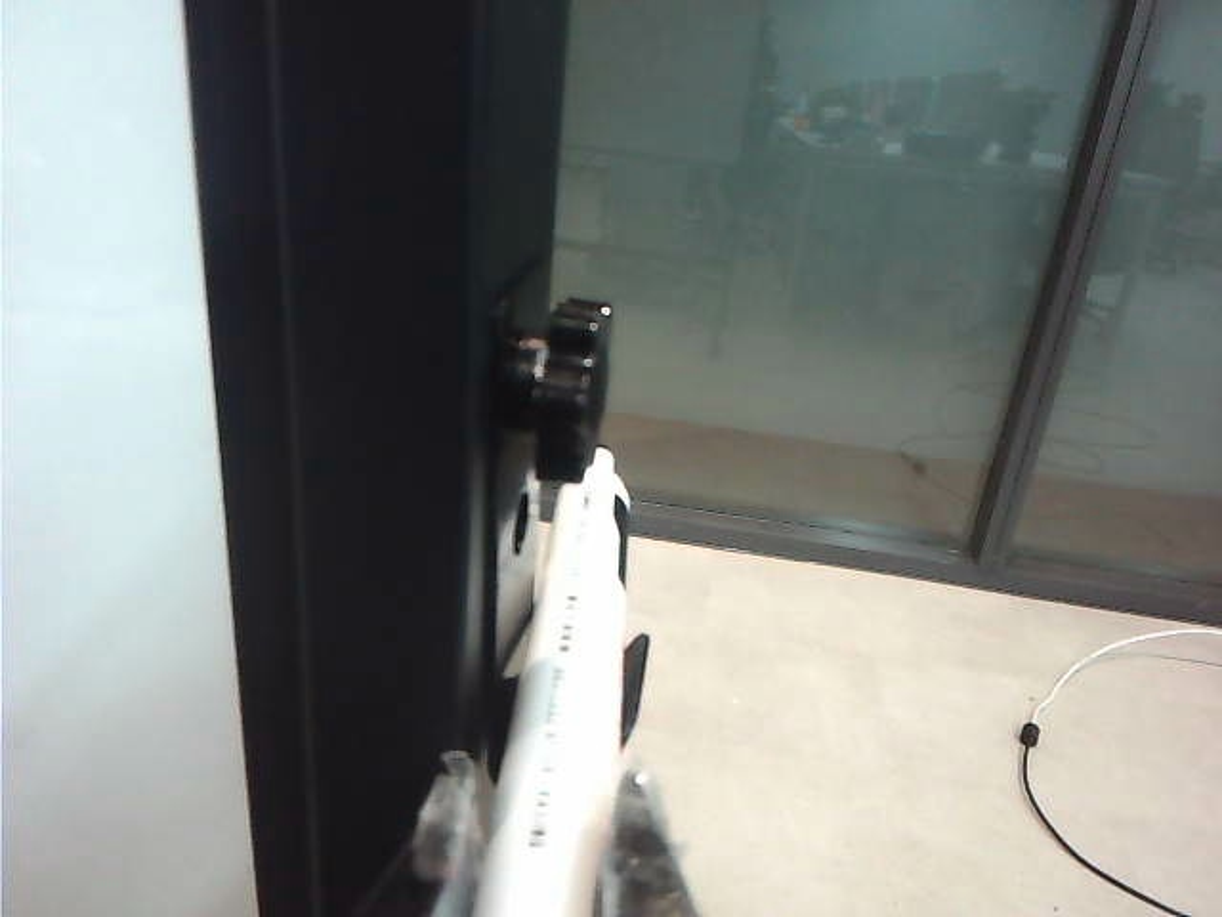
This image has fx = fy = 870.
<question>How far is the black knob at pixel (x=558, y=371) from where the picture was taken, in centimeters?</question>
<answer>Roughly 10.1 cm from the viewpoint.</answer>
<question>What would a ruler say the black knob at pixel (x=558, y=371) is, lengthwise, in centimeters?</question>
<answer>About 2.1 cm, I think.</answer>
